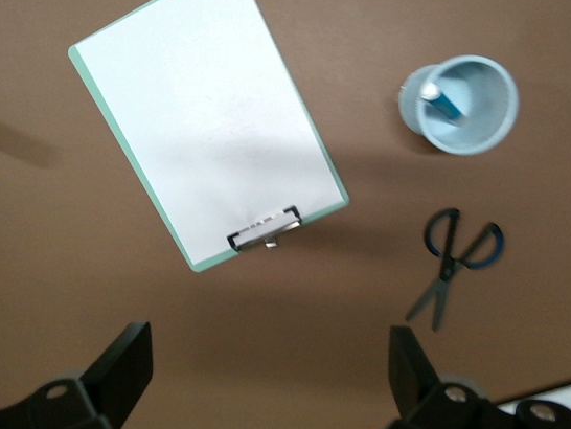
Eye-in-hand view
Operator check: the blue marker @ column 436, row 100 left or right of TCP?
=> Right
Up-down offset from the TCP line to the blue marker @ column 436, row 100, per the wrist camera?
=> Up 0.117 m
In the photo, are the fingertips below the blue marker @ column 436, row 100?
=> Yes
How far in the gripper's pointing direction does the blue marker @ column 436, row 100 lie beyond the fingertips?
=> 0.237 m
